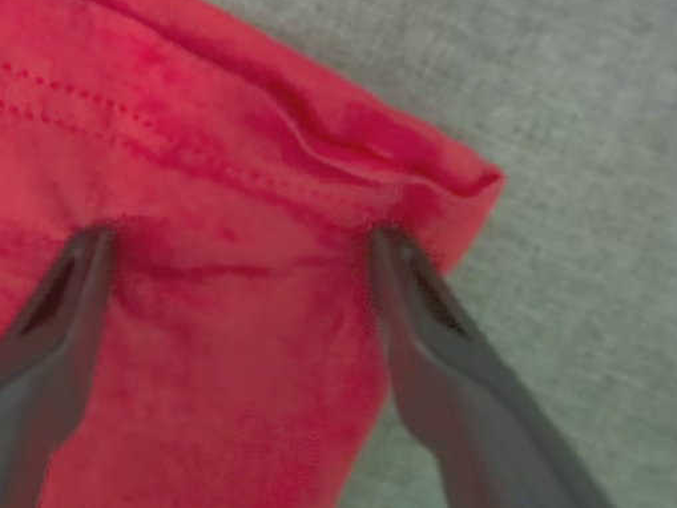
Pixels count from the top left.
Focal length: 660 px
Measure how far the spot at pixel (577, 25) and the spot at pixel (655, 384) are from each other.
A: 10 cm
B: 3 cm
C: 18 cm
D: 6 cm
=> D
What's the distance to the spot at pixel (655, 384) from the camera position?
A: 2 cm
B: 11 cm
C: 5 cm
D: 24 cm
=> B
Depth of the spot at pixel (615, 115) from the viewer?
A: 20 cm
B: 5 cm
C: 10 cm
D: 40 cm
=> C
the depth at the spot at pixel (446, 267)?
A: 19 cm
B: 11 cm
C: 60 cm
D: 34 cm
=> B
